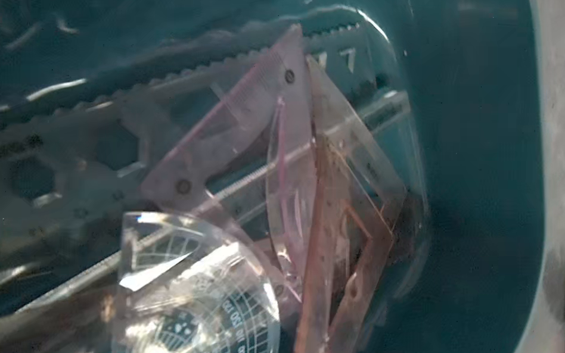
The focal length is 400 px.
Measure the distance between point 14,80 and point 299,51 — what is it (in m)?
0.084

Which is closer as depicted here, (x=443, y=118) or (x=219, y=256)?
(x=219, y=256)

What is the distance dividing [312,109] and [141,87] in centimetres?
6.2

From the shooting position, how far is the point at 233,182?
142mm

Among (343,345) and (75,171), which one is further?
(343,345)

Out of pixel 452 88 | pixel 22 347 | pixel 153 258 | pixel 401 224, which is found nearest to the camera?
pixel 22 347

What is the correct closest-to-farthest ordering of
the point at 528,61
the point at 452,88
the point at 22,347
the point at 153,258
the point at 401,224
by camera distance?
the point at 22,347 < the point at 153,258 < the point at 528,61 < the point at 452,88 < the point at 401,224

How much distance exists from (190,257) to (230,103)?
4.8 cm

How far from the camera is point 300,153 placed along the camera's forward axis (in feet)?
0.513

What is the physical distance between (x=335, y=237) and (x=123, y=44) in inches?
3.69

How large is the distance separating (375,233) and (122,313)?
11.0 cm

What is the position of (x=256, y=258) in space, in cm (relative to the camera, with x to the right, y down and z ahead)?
(-0.8, 2.8, 14.5)

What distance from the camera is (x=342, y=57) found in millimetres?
165

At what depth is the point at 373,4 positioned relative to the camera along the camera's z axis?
0.538 feet

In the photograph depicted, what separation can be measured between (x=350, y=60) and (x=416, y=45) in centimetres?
3.2

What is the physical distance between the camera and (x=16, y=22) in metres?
0.104

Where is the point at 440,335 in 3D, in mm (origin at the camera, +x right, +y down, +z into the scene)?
(73, 69, 171)

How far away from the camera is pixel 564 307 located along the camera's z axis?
41.7 centimetres

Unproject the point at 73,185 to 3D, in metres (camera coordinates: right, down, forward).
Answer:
(-0.052, 0.003, 0.114)

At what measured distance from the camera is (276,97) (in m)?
0.149

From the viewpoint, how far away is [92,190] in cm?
11.7

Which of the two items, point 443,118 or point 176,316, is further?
point 443,118

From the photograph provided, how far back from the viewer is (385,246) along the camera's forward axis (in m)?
0.189
